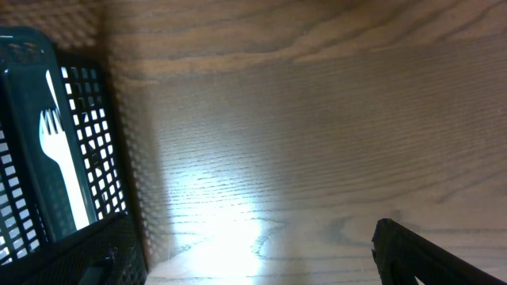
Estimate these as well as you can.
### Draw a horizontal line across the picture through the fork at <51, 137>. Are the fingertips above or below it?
Below

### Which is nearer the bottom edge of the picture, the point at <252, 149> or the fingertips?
The fingertips

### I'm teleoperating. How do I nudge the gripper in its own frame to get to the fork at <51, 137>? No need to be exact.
Left: 21 centimeters; down: 3 centimeters; forward: 17 centimeters

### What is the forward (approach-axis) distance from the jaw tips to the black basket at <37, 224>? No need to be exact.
14 centimeters

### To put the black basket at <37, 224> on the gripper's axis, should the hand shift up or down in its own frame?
Down

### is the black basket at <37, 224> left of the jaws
Yes

